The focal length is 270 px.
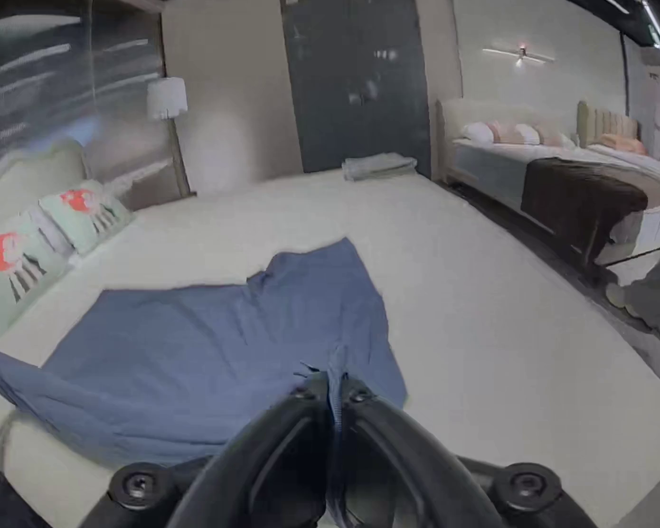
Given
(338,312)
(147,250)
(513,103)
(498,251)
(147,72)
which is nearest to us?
(338,312)

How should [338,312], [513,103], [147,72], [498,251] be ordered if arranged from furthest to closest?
[513,103] → [147,72] → [498,251] → [338,312]

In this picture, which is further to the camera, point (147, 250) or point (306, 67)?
point (306, 67)

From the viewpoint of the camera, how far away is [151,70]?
1915 mm

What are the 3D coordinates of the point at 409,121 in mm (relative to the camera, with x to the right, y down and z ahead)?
(852, -1550, 2582)

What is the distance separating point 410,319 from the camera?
0.34 meters

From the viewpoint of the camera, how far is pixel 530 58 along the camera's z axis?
2.03 meters

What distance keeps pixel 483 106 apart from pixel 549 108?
1.22 m

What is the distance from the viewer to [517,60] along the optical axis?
6.814 feet

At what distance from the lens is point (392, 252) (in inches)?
20.02

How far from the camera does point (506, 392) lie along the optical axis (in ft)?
0.73

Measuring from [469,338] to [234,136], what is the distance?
117.37 inches

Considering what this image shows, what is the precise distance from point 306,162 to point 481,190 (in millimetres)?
1790

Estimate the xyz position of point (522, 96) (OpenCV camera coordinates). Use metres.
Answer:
(2.326, -2.049, 2.299)

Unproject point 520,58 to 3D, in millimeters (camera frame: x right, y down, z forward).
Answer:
(2273, -2491, 2057)

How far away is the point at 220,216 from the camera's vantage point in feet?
2.94

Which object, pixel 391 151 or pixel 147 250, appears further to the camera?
pixel 391 151

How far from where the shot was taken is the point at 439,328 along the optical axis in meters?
0.32

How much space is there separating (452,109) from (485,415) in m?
2.96

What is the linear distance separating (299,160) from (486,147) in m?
1.88

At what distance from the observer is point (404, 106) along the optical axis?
250.3 cm

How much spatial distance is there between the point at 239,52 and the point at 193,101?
2.371 feet

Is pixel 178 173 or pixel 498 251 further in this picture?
pixel 178 173
